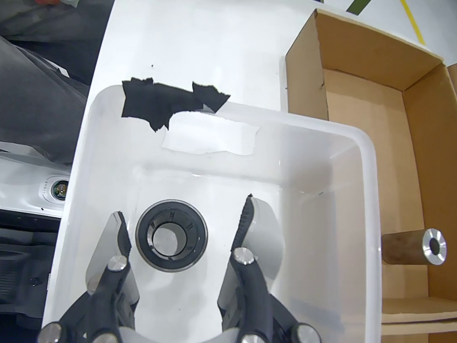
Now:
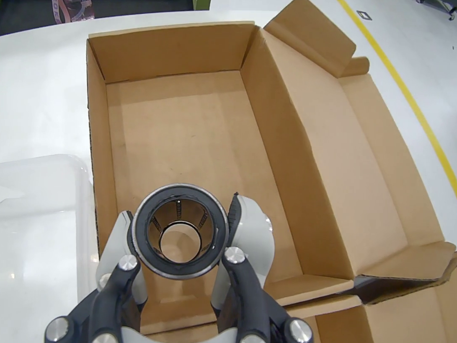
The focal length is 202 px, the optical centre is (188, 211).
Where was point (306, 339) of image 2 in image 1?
on the gripper
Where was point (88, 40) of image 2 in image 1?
[315, 14]
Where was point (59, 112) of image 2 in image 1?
[240, 72]
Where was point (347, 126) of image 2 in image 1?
out of view
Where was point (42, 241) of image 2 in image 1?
[217, 201]
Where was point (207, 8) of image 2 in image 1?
[357, 16]
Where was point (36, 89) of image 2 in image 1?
[215, 39]
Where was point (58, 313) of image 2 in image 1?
hidden
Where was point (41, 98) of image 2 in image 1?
[221, 50]
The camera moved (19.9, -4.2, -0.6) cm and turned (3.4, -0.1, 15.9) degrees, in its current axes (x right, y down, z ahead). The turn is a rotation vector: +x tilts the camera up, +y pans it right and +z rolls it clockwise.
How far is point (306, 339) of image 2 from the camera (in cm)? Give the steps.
In image 1: it moves with the camera, so can't triangulate
Depth by eye ≈ 6.6 cm
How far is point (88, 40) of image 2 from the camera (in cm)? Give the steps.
In image 1: (315, 14)
Lens distortion: too large to triangulate
Depth by eye ≈ 22.5 cm
